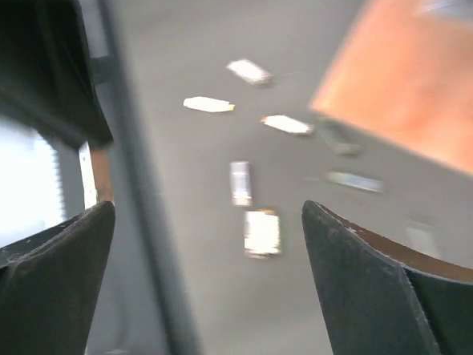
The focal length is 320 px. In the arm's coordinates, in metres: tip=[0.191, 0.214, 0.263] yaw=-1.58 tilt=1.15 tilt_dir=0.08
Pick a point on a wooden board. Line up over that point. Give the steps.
Wooden board: at (398, 80)
Spot straight below the gripper: (248, 235)
Gap right in the image ≈ 0.190 m
Gap up in the image ≈ 0.183 m
Image right, in the arm's axes = (cos(yaw), sin(yaw)) = (cos(-1.58), sin(-1.58)) = (-0.009, -1.000)
Image up, in the arm's axes = (-sin(yaw), cos(yaw)) = (1.000, -0.009)
Move = gap right * image right + gap up * image up = 0.190 * (-0.009, -1.000) + 0.183 * (1.000, -0.009) = (0.181, -0.192) m
Target = tip + move = (0.191, 0.214) + (0.181, -0.192) = (0.372, 0.022) m
Distance to move = sqrt(0.181^2 + (-0.192)^2) = 0.264 m
Lined up already (within 0.02 m)? 0.264 >= 0.02, so no
